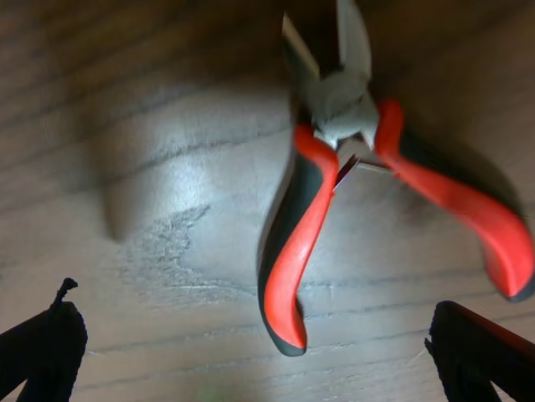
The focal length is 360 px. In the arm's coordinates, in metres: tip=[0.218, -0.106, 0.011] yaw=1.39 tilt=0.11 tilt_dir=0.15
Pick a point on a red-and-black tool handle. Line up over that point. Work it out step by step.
Red-and-black tool handle: at (293, 232)
Where the gripper would land: (251, 276)
Error right in the image: about 0.011 m
Error up in the image: about 0.022 m
Image right, in the arm's axes = (cos(yaw), sin(yaw)) = (cos(1.39), sin(1.39)) = (0.180, 0.984)
Image up, in the arm's axes = (-sin(yaw), cos(yaw)) = (-0.984, 0.180)
Move = error right * image right + error up * image up = 0.011 * (0.180, 0.984) + 0.022 * (-0.984, 0.180) = (-0.020, 0.015) m
Goal = tip + move = (0.218, -0.106) + (-0.020, 0.015) = (0.198, -0.091) m
Length of the move = sqrt((-0.020)^2 + 0.015^2) = 0.025 m
Lined up to begin with (within 0.02 m)? 0.025 >= 0.02, so no
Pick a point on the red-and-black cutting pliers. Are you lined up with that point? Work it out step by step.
Red-and-black cutting pliers: at (336, 98)
Where the gripper would land: (251, 276)
Error right in the image: about 0.018 m
Error up in the image: about 0.057 m
Image right, in the arm's axes = (cos(yaw), sin(yaw)) = (cos(1.39), sin(1.39)) = (0.180, 0.984)
Image up, in the arm's axes = (-sin(yaw), cos(yaw)) = (-0.984, 0.180)
Move = error right * image right + error up * image up = 0.018 * (0.180, 0.984) + 0.057 * (-0.984, 0.180) = (-0.053, 0.028) m
Goal = tip + move = (0.218, -0.106) + (-0.053, 0.028) = (0.165, -0.078) m
Length of the move = sqrt((-0.053)^2 + 0.028^2) = 0.060 m
Lined up (within 0.02 m)? 0.060 >= 0.02, so no
